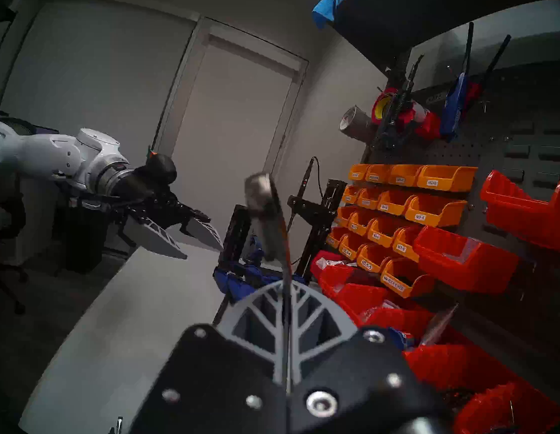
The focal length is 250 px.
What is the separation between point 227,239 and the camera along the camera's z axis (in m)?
0.755

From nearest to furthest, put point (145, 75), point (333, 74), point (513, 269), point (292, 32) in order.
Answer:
point (513, 269), point (333, 74), point (145, 75), point (292, 32)

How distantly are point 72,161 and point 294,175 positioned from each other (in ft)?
5.125

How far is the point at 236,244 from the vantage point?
74.9 cm

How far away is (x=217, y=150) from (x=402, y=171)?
1935mm

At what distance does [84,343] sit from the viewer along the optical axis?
0.300 meters

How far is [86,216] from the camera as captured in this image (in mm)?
1753

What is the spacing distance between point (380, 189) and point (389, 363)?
67.7cm

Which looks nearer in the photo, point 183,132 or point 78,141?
point 78,141

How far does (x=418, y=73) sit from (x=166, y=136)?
6.595ft

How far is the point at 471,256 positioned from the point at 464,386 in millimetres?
229

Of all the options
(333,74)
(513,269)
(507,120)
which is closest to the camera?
(513,269)

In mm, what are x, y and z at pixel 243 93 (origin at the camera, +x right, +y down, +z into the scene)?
(-338, -1135, 2182)

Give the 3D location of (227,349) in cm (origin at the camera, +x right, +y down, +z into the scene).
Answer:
(-1.4, 3.5, 6.3)

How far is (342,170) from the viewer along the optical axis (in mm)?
1189

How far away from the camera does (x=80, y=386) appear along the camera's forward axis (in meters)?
0.232

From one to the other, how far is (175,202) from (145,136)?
6.946ft

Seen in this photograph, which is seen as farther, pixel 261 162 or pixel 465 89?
pixel 261 162

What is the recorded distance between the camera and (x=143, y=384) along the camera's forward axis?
11.01 inches

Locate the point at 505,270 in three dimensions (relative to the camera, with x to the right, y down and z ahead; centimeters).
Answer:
(35.6, 8.4, 32.4)

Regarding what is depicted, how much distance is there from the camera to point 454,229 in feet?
1.570

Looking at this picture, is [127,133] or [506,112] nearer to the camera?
[506,112]

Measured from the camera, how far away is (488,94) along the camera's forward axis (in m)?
0.459
